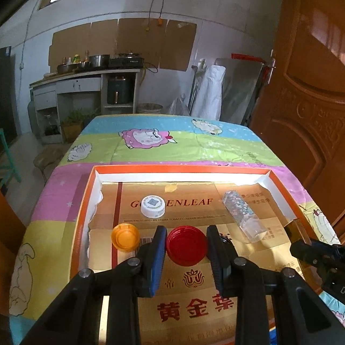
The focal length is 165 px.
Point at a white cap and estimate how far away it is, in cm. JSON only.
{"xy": [152, 206], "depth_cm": 19.5}
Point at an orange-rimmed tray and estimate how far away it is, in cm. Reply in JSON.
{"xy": [181, 170], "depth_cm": 24.2}
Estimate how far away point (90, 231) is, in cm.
15.9
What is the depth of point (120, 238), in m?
0.15
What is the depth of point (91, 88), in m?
1.10
